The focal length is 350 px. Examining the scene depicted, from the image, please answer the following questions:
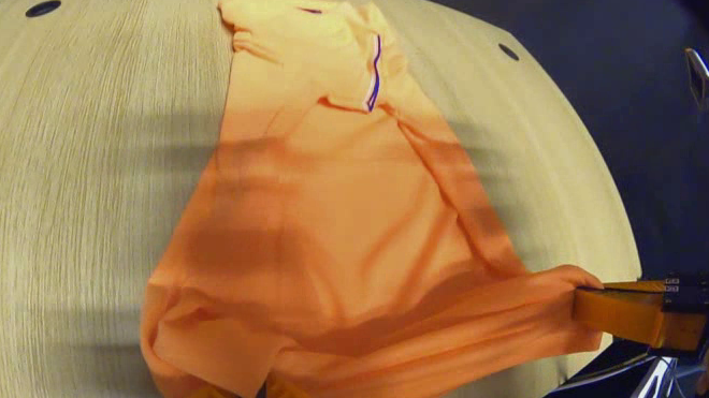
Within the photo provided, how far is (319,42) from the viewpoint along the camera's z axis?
15.59 inches

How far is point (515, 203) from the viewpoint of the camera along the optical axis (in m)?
0.37

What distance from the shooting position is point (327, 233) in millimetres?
249

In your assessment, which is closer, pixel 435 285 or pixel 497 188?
pixel 435 285

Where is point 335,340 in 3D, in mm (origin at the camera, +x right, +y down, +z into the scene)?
(-8, 103, 206)

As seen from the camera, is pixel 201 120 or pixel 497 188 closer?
pixel 201 120

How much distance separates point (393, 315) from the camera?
23.2cm

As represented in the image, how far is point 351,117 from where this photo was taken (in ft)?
1.07

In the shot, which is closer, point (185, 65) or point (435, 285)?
point (435, 285)

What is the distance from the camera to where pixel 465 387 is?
23.5 centimetres

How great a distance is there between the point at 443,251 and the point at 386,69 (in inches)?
9.98

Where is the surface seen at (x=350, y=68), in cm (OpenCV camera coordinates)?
(0.5, -17.2, 37.8)

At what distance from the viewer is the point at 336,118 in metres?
0.32

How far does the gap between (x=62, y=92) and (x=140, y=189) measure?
0.17 metres

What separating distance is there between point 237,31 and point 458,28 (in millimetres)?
427

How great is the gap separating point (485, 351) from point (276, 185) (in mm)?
215

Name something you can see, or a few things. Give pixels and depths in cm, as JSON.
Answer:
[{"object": "orange shirt", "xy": [336, 226], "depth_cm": 25.5}, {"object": "table", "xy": [14, 216], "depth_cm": 15.8}]

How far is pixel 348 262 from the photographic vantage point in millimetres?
244
